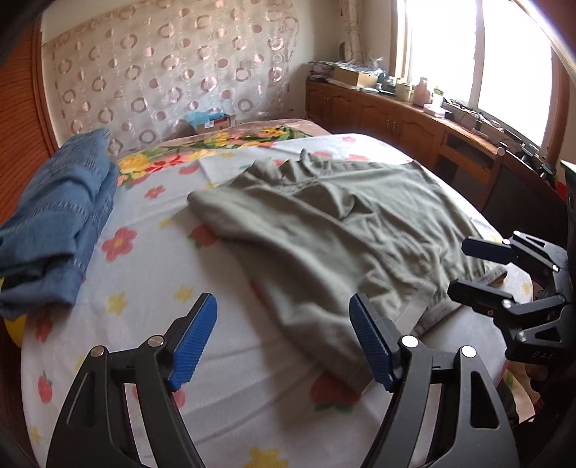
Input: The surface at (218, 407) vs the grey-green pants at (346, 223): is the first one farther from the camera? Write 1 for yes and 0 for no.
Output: 0
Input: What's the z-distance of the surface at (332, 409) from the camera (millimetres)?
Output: Looks like 112 mm.
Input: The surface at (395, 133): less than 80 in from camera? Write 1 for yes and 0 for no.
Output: 1
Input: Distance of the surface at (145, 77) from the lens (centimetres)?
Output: I'd estimate 114.2 cm.
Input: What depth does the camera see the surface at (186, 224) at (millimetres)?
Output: The camera is 230 mm from the surface at (186, 224).
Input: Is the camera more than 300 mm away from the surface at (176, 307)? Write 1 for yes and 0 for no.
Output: 0
